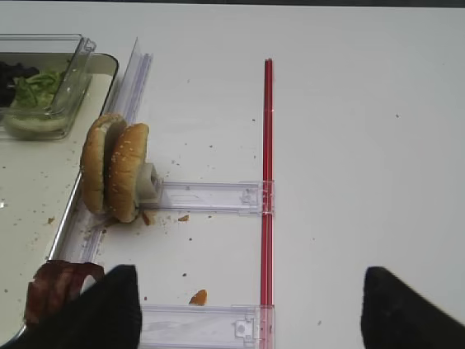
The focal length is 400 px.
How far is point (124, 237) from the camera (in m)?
0.38
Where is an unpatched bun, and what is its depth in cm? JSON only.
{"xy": [105, 129], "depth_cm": 34.2}
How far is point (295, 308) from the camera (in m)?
0.34
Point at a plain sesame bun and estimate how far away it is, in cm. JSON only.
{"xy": [128, 160], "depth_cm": 33.9}
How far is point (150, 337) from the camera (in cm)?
32.7
